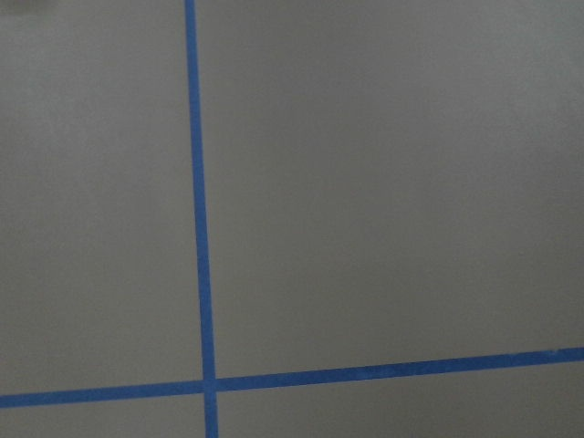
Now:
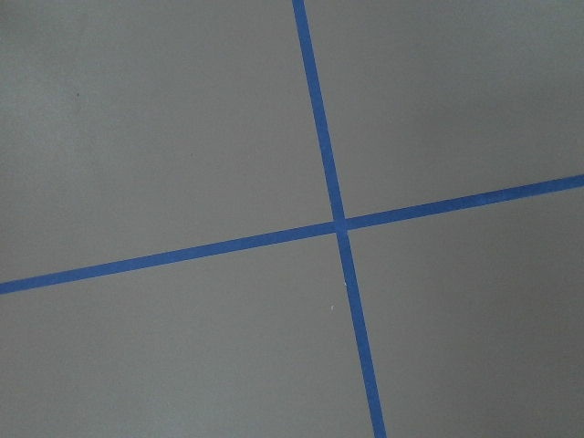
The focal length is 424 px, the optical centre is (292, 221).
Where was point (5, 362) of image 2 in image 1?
out of view
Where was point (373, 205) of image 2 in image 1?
[247, 367]
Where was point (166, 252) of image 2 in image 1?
[21, 393]
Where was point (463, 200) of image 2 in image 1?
[342, 372]
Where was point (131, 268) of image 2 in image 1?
out of view
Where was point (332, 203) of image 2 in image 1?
[204, 359]
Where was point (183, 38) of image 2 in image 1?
[83, 172]
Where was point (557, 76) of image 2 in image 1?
[447, 249]
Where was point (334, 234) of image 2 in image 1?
[201, 395]
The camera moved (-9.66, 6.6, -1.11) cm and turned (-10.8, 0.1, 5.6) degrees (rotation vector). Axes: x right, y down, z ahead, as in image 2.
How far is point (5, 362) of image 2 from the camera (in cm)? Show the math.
In image 1: out of view, so can't triangulate
Estimated depth: about 38.0 cm
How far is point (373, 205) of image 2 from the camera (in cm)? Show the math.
In image 1: (247, 367)
Lens distortion: small
With the camera's turn undone = (247, 367) rotated by (10.8, -0.1, -5.6) degrees = (258, 286)
Shift in x = 258 - 373 = -115 px
Pixels from centre = 258 - 292 = -34 px
Depth = (focal length * move right - pixels from centre * move ahead) / shift = (424 * (-9.66) - (-34) * (-1.11)) / (-115) = (-4095.84 - 37.74) / (-115) = -4133.58 / (-115) = 35.9 cm
